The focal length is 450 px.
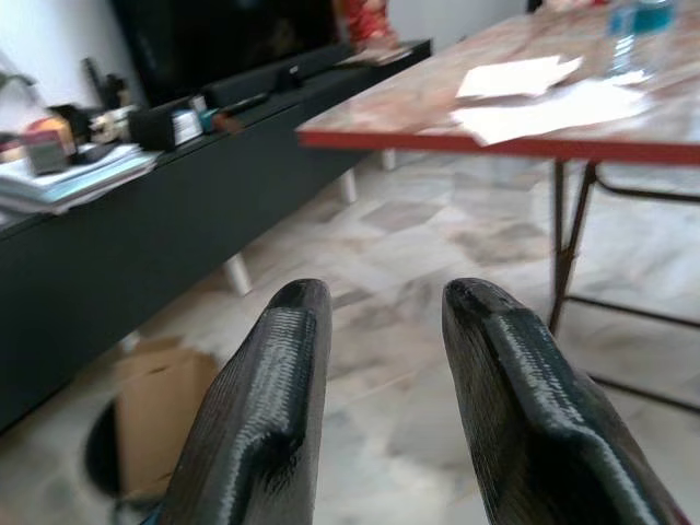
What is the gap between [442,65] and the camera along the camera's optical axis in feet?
2.10

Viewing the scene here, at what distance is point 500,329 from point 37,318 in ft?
3.39

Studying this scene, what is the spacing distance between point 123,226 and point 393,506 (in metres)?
0.81

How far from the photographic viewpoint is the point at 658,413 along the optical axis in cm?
88.7

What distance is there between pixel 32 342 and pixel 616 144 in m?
1.02

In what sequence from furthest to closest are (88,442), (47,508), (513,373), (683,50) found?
(47,508) → (88,442) → (683,50) → (513,373)

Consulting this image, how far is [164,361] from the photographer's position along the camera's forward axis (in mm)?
835

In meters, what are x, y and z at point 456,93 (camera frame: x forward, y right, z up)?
(0.496, 0.115, 0.185)

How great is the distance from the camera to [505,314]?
0.244ft

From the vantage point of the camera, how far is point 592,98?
0.40 meters

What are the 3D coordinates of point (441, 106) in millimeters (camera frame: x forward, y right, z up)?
(463, 91, 159)

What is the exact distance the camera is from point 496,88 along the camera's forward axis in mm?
436

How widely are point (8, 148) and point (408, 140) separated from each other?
107.8 centimetres

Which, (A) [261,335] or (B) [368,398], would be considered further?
(B) [368,398]

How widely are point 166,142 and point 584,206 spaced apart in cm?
93.2

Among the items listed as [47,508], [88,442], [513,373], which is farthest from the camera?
[47,508]

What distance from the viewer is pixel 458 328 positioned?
89 mm

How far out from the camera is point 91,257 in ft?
3.03

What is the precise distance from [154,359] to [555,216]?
0.78m

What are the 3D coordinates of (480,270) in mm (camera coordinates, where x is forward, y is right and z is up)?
(1385, 396, -39)

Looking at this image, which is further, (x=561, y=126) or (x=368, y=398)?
(x=368, y=398)

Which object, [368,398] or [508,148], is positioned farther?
[368,398]

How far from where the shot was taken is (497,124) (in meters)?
0.39
